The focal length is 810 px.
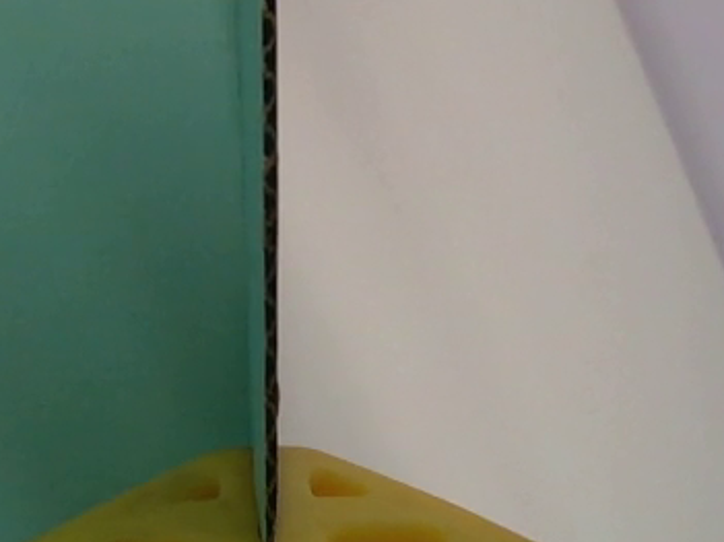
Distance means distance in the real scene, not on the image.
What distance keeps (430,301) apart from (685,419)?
0.739 ft

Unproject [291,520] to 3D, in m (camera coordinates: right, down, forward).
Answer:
(-0.007, 0.022, 0.075)

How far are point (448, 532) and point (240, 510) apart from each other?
0.063 ft

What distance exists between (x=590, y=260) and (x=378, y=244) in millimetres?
164

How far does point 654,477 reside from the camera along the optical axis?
1.405 feet

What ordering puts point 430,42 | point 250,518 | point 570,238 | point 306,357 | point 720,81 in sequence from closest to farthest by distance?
point 250,518, point 306,357, point 430,42, point 570,238, point 720,81

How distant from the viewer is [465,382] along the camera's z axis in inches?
12.57

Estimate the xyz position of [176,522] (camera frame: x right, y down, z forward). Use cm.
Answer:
(-1.7, 2.3, 7.5)

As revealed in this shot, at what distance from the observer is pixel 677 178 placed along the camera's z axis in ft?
1.705

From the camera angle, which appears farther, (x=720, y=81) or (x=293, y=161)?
(x=720, y=81)

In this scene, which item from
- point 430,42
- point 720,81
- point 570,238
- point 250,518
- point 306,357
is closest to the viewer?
point 250,518

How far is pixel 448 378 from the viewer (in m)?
0.311

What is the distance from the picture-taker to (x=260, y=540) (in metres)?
0.072

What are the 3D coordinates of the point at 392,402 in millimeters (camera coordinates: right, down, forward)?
(10, 44, 284)

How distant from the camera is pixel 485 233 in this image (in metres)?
0.346

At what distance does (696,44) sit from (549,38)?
11.9cm

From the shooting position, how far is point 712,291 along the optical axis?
0.529 meters

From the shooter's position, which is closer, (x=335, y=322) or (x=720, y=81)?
(x=335, y=322)

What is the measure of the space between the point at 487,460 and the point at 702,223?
0.291 meters

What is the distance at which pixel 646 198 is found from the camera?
1.570ft

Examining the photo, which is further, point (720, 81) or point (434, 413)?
point (720, 81)

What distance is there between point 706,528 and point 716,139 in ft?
0.726

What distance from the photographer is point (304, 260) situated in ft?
0.853
